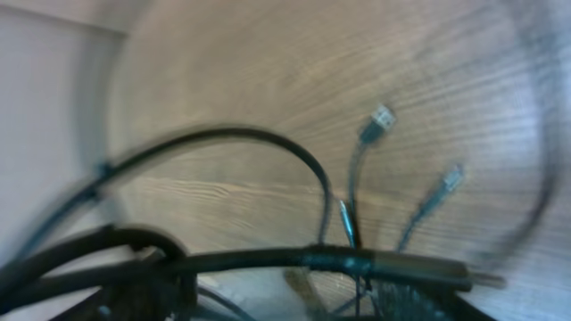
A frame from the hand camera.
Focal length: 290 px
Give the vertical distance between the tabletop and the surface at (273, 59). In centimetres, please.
0.0 cm

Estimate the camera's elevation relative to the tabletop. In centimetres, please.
22.2 cm

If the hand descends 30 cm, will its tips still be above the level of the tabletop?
no

